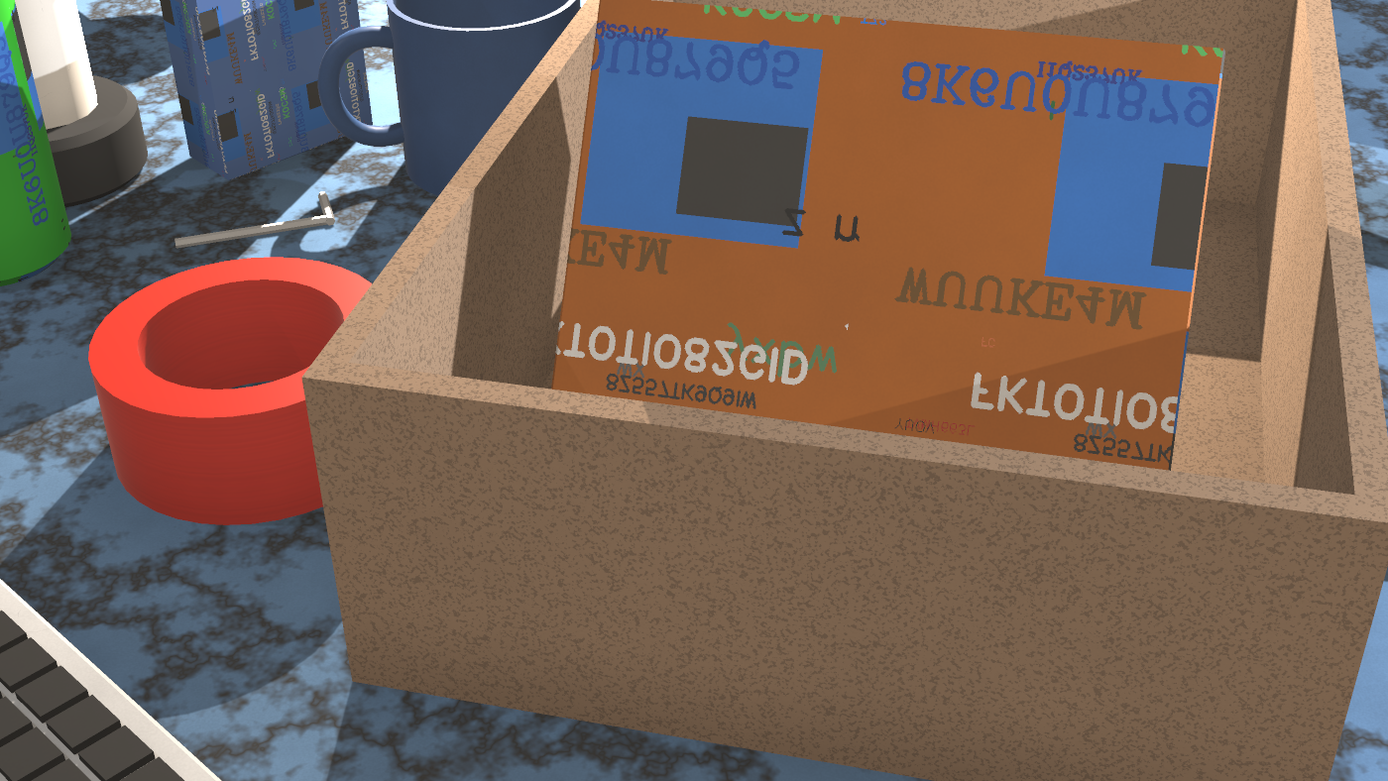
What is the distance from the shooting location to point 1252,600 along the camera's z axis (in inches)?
18.58

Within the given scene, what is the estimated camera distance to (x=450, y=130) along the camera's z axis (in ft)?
2.71

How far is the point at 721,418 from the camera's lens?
489 mm

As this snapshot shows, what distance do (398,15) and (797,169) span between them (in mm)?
306

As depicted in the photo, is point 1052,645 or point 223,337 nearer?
point 1052,645

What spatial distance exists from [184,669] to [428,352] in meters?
0.13

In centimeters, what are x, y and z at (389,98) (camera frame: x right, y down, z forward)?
(-16.2, -15.5, 94.0)

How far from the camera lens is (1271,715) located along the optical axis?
0.49m

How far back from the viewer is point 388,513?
1.741 ft

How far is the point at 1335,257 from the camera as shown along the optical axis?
557 millimetres

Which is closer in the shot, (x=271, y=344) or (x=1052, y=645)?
(x=1052, y=645)

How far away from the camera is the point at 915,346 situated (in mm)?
567

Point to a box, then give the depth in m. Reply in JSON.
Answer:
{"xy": [890, 226], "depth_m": 0.569}

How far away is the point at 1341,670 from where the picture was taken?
47.8cm

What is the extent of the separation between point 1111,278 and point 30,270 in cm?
48.2

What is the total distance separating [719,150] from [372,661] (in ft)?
0.66

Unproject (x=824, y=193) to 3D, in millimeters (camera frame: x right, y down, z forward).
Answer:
(42, -64, 574)

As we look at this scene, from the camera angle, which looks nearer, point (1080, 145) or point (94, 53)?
point (1080, 145)

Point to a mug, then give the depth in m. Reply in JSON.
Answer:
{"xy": [446, 74], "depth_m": 0.808}
